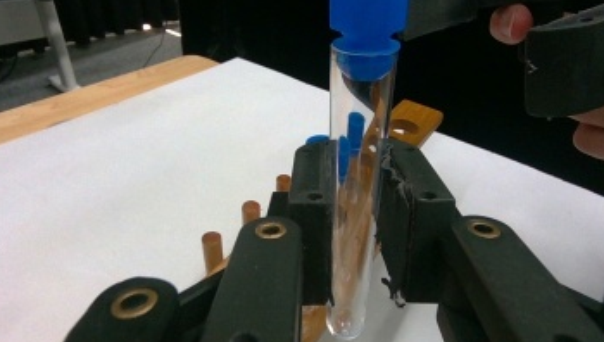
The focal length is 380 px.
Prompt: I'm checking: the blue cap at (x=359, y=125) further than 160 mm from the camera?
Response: Nope.

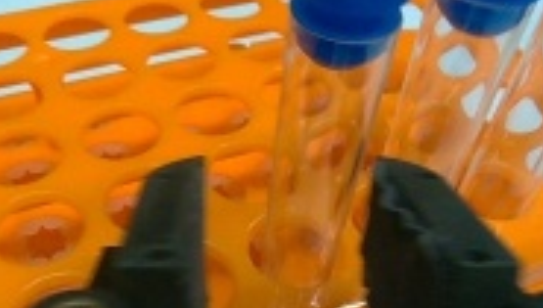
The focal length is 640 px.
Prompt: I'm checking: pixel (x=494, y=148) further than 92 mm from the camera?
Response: Yep.

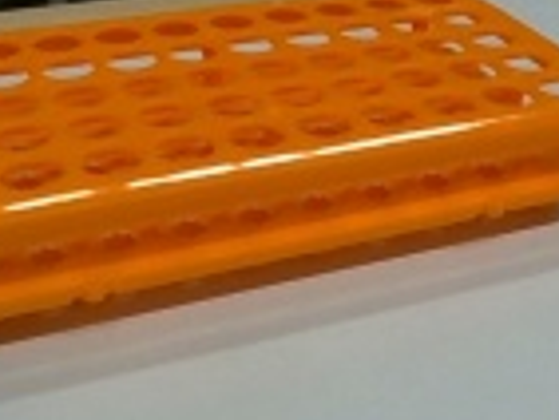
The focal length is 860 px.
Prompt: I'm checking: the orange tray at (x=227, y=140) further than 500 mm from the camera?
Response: Nope.

